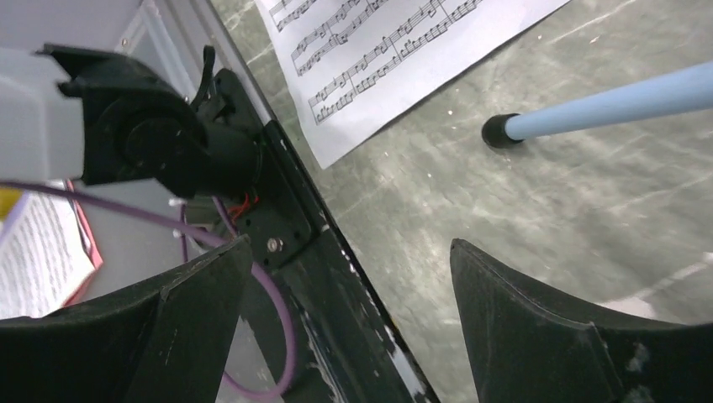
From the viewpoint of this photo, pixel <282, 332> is 30.2 cm away.
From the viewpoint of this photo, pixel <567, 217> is 20.8 cm away.
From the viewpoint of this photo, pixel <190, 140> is 23.8 cm away.
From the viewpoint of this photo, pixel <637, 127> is 19.4 cm away.
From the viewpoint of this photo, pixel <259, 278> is 30.0 cm away.
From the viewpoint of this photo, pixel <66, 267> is 49.2 cm away.
